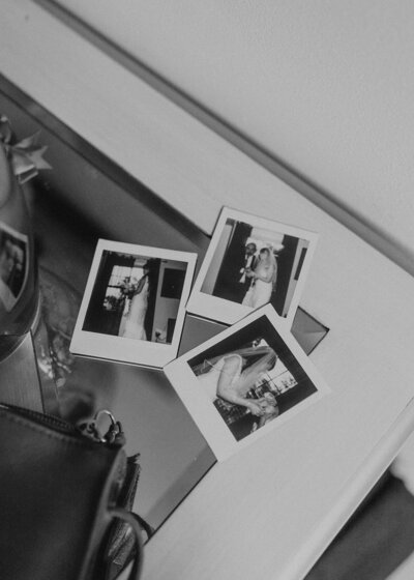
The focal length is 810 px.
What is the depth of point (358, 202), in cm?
62.8
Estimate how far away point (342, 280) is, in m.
0.59
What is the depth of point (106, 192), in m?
0.63
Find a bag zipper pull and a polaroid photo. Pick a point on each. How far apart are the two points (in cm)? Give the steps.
Bag zipper pull: pixel (97, 432), depth ≈ 54.0 cm
Polaroid photo: pixel (244, 381), depth ≈ 56.0 cm
Gap in the image plane ≈ 10.4 cm
Depth gap = 56.0 - 54.0 = 2.0 cm
Total distance = √(gap in the image plane² + depth gap²) = √(10.4² + 2.0²) = 10.6 cm
